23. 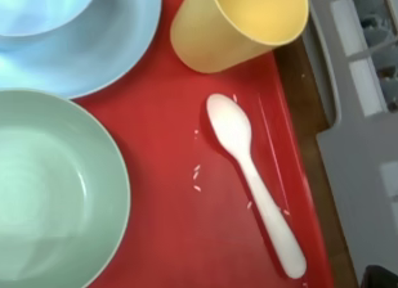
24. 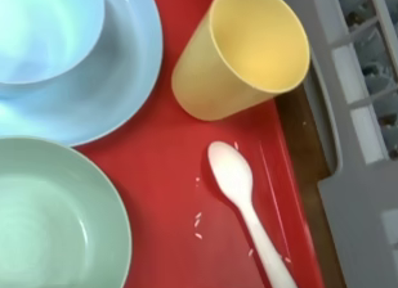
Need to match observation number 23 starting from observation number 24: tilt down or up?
down
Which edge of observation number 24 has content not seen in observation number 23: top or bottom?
top
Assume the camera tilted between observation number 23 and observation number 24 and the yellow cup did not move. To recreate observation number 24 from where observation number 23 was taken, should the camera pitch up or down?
up
